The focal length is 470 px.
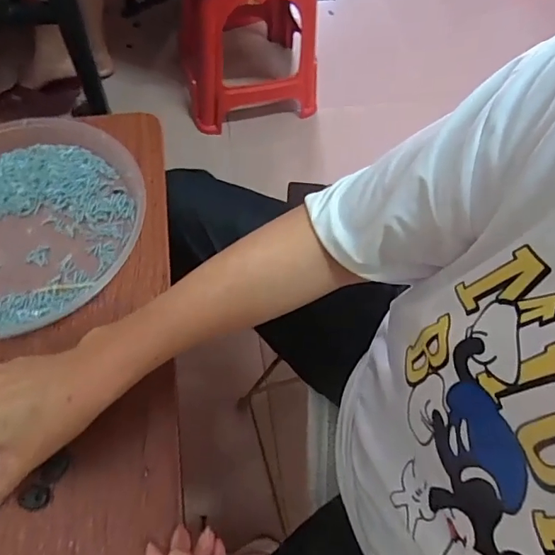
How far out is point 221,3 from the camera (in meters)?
0.90

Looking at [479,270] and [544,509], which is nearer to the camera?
[544,509]

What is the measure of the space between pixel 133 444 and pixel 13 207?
0.26 meters

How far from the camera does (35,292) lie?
434mm

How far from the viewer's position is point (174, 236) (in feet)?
1.68

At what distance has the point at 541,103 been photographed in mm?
224

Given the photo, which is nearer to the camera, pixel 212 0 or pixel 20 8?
pixel 20 8

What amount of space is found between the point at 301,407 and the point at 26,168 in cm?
59.9

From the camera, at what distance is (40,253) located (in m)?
0.45

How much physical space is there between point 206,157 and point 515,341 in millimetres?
1106

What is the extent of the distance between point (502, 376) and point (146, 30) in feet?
4.83

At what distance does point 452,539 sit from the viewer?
30.9cm

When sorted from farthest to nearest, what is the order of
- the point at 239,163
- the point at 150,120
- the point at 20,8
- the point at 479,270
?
the point at 239,163 → the point at 20,8 → the point at 150,120 → the point at 479,270

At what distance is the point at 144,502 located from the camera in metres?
0.38

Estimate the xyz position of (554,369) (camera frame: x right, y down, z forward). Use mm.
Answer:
(119, 36, 218)

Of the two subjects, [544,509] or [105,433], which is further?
[105,433]

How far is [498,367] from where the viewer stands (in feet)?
0.82

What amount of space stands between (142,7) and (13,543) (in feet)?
5.13

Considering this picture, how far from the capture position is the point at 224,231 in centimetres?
53.1

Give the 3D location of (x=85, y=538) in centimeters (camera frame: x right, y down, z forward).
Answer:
(-14.2, 18.3, 38.1)

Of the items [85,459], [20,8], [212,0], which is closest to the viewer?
[85,459]

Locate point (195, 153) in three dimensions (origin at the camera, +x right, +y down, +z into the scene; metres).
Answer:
(-0.230, -0.349, 1.248)

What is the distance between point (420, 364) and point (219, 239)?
0.28 meters
